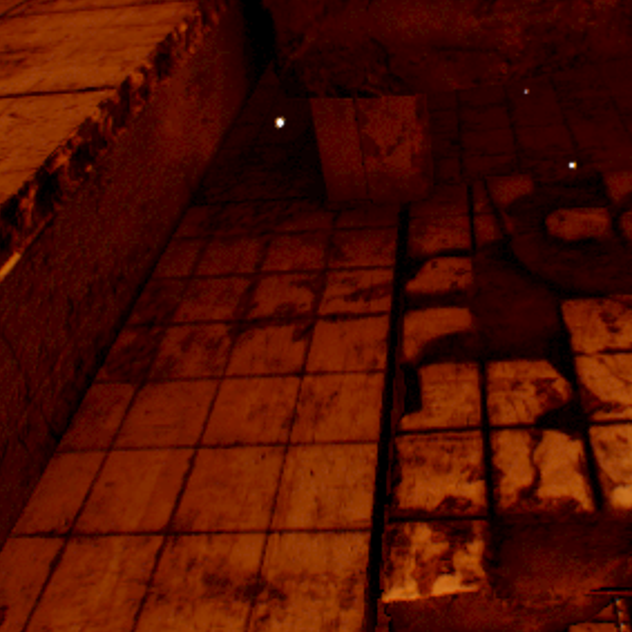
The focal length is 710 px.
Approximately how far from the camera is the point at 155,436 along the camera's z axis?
4832mm

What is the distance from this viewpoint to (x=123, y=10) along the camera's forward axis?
1733mm

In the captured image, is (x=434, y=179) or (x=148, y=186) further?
(x=434, y=179)

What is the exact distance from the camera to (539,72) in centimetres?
192

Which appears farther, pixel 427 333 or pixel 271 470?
pixel 427 333

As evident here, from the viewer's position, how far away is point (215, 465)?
4570 millimetres

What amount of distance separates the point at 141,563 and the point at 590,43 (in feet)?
11.4

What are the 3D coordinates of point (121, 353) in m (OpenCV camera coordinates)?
(-1.36, 0.21, 5.48)

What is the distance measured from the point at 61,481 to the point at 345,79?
11.6ft

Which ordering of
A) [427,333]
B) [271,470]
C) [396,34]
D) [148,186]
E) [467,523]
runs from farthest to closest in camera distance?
[427,333] → [271,470] → [467,523] → [396,34] → [148,186]

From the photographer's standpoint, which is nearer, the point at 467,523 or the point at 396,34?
the point at 396,34

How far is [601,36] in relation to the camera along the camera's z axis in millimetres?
1879

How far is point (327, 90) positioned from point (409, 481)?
108 inches

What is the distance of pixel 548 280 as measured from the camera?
5.27 metres

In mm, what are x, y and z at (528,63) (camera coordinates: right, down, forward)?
(607, -718, 1897)

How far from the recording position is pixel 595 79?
25.0ft

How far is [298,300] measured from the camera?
557cm

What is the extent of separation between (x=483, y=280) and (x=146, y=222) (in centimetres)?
435

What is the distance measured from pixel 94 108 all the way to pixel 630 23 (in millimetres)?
1530

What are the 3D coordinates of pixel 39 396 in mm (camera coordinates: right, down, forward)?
(-384, 99, 1107)

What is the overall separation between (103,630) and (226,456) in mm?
1033

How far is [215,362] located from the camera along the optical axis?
17.1 feet

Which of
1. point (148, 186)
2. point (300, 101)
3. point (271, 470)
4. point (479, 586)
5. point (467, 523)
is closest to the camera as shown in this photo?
point (148, 186)
